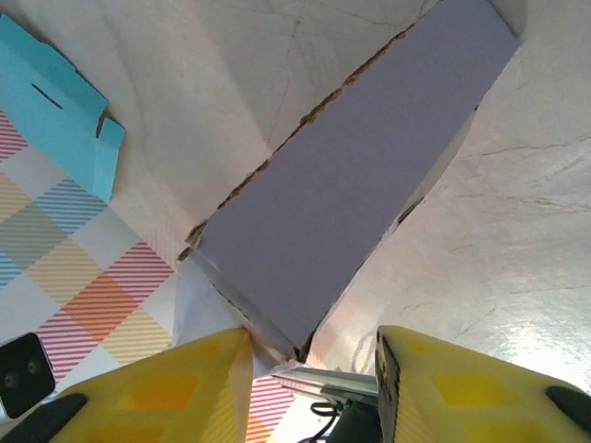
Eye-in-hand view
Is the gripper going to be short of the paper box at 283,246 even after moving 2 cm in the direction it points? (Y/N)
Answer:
N
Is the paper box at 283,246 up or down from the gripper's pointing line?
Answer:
up
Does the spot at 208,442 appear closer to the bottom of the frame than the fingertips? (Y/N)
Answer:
Y
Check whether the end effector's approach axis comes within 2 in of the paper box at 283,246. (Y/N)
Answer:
Y
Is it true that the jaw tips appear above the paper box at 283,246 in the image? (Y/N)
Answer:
N
